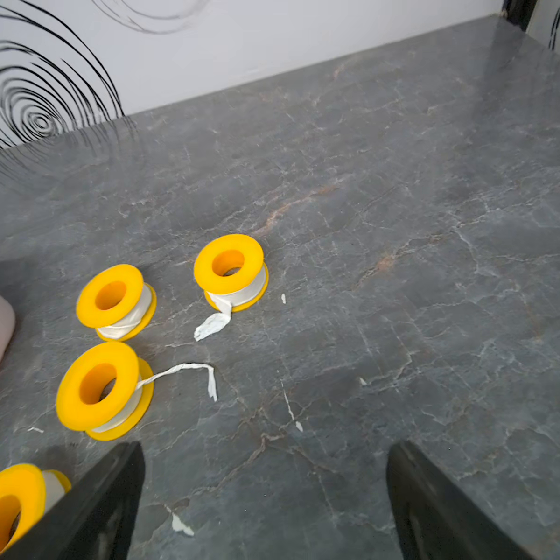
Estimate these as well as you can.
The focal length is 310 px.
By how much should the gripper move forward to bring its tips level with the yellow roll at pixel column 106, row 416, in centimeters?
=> 7.8
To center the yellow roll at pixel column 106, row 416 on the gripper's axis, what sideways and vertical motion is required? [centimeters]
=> 10.1 left / 7.4 down
